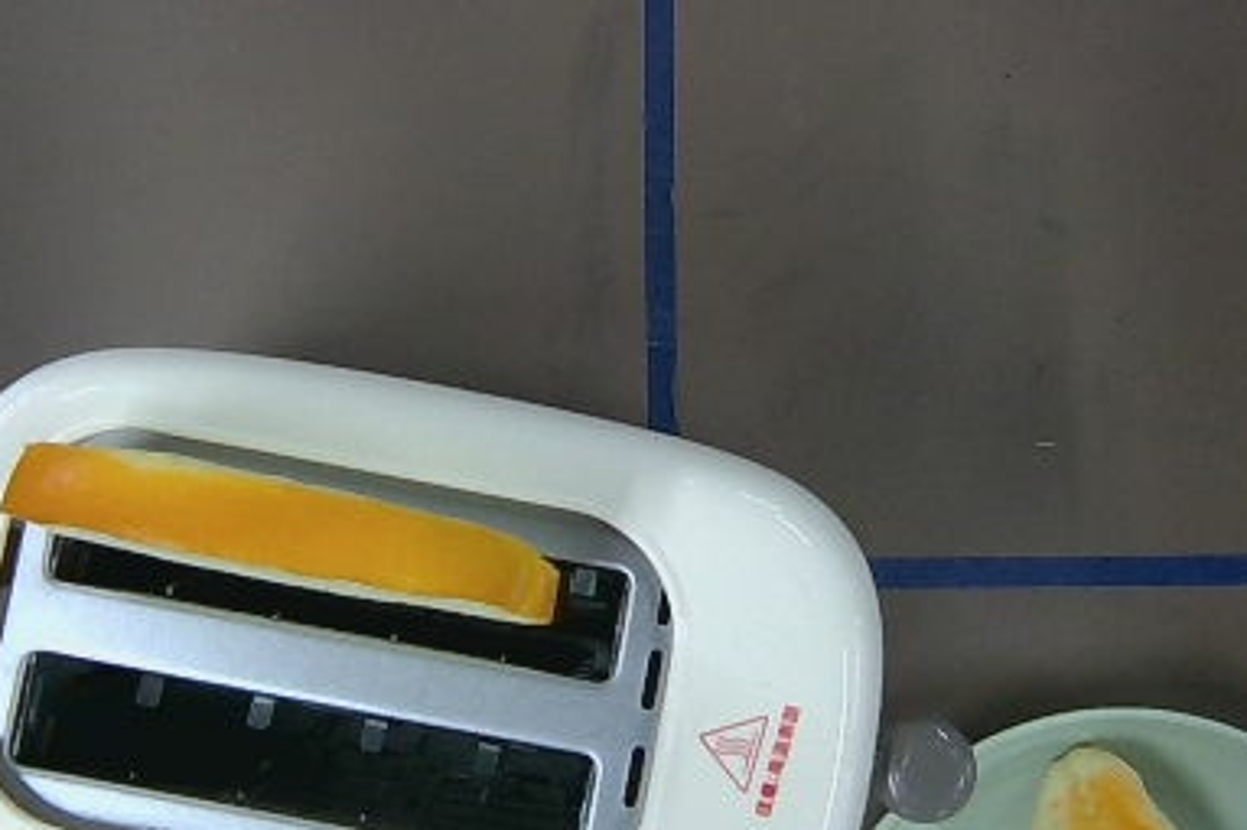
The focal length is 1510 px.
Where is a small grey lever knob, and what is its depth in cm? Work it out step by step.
Pixel: (923, 773)
Edges: (926, 720), (926, 821)
Size in the image = 821 - 720 = 101 px
True size: about 2.3 cm
Depth = focal length * true size / size in the image = 1510 * 2.3 / 101 = 34.4 cm
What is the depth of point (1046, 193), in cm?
49.8
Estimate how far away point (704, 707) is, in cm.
33.4
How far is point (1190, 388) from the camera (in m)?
0.497
